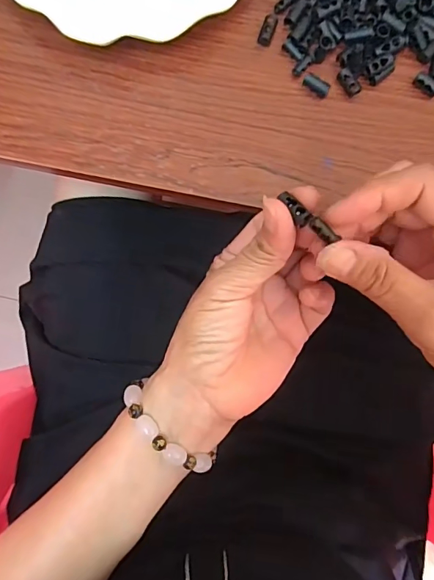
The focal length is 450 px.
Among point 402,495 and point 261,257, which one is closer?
point 261,257

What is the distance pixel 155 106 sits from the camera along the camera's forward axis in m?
0.299

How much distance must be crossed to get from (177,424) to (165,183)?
154 millimetres

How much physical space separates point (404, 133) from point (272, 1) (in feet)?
0.422

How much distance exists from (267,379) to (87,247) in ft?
0.660

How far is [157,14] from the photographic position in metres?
0.286

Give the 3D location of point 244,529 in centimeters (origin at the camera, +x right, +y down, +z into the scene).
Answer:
(1.9, 16.5, 30.9)

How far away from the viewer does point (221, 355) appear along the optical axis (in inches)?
9.04

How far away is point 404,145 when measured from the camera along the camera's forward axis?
308 mm

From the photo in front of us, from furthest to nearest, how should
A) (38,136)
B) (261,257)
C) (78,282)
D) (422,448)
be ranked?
(422,448) → (78,282) → (38,136) → (261,257)

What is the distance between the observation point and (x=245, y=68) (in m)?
0.306

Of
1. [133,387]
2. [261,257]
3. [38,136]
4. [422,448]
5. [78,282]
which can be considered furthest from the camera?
[422,448]

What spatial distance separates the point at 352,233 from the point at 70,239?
0.810 ft

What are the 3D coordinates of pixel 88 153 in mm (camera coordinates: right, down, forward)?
(-84, -89, 292)

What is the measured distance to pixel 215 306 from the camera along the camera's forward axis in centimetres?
22.7

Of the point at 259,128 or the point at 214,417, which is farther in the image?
the point at 259,128

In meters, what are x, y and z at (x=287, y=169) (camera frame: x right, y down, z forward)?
(0.047, -0.081, 0.303)

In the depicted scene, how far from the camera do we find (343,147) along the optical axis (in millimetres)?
306

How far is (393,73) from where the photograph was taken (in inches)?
12.25

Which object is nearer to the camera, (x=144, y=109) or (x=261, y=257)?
(x=261, y=257)

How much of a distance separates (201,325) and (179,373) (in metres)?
0.030

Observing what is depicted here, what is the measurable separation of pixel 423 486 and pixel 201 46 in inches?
17.21

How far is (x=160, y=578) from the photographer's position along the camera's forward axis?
0.886 ft
